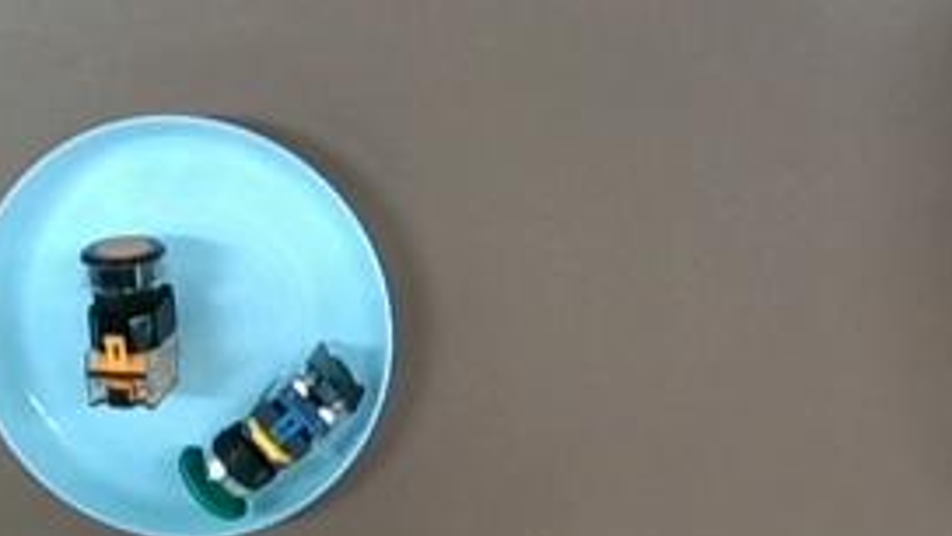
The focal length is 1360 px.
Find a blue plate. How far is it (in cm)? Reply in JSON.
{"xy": [54, 404], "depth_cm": 60.3}
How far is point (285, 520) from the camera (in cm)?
60.9
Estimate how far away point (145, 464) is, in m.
0.603
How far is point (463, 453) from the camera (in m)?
0.600
